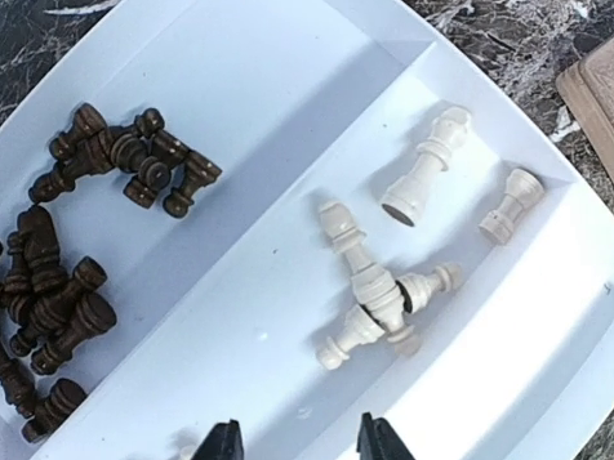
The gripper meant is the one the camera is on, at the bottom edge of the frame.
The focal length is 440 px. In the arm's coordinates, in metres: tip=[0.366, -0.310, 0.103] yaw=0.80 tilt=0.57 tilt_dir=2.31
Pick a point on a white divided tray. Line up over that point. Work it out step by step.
White divided tray: at (289, 68)
Going straight down, the gripper lands at: (292, 366)
Error right in the picture: about 0.001 m
Error up in the picture: about 0.128 m
Picture right, in the arm's axes = (cos(yaw), sin(yaw)) = (cos(0.80), sin(0.80)) = (0.697, 0.717)
Picture up, in the arm's axes = (-sin(yaw), cos(yaw)) = (-0.717, 0.697)
Move = error right * picture right + error up * picture up = 0.001 * (0.697, 0.717) + 0.128 * (-0.717, 0.697) = (-0.091, 0.090) m
New position = tip + move = (0.366, -0.310) + (-0.091, 0.090) = (0.275, -0.220) m
Distance to move = sqrt((-0.091)^2 + 0.090^2) = 0.128 m
Lined up before moving (within 0.02 m)? 0.128 >= 0.02, so no
